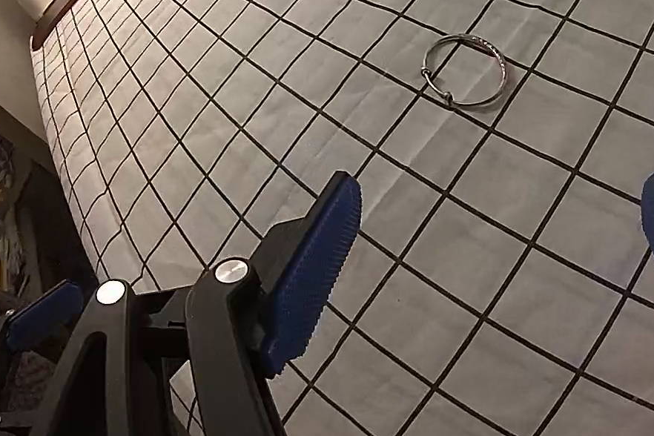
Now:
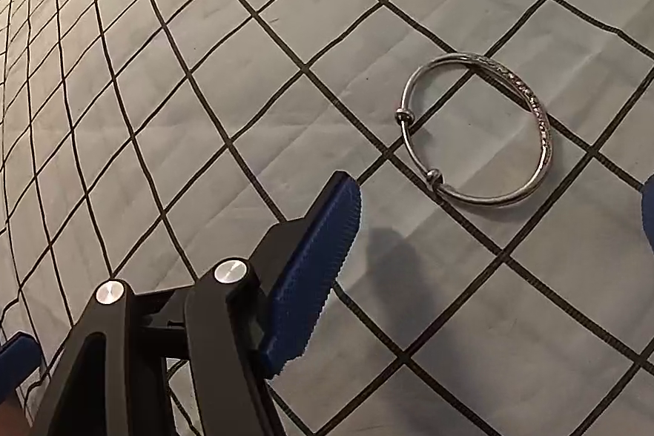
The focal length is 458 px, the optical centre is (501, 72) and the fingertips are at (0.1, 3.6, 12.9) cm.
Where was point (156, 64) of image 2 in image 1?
[250, 82]
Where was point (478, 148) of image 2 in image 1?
[469, 80]
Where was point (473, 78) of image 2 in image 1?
[460, 46]
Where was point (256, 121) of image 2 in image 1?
[335, 95]
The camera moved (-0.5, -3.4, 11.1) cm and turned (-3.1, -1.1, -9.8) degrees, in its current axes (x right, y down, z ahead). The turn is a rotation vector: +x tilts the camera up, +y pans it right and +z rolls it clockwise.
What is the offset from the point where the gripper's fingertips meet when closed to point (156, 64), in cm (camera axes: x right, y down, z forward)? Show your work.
Match in image 1: (250, 82)
Lens distortion: too large to triangulate
Depth by eye ≈ 16.5 cm
Right of the camera ≈ -15.7 cm
Down from the camera ≈ -0.4 cm
From the fingertips = (right, down, depth) − fingertips = (-15.7, -0.4, 16.5) − (0.1, 3.6, 12.9) = (-15.8, -4.0, 3.6) cm
If I closed now, would that point be between the fingertips? no
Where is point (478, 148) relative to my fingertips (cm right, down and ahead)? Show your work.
Match in image 1: (469, 80)
Lens distortion: small
Corrected for the turn = (469, 80) rotated by (3.1, 1.1, 9.8) degrees = (479, 51)
Shift in y = 51 − 148 = -97 px
Pixels from centre = 51 − 72 = -21 px
Depth = (focal length × move down − pixels from centre × move ahead) ÷ shift = (458 × (-3.4) − (-21) × 11.1) ÷ (-97) = (-1557.2 − (-233.1)) ÷ (-97) = -1324.1 ÷ (-97) = 13.7 cm
Right of the camera = (x − centre x) × depth ÷ focal length = (478 − 501) × 13.7 ÷ 458 = -0.7 cm
Down from the camera = (y − centre y) × depth ÷ focal length = (148 − 72) × 13.7 ÷ 458 = 2.3 cm
From the fingertips = (right, down, depth) − fingertips = (-0.7, 2.3, 13.7) − (0.1, 3.6, 12.9) = (-0.8, -1.3, 0.8) cm
If I closed now, would that point be between the fingertips? maybe
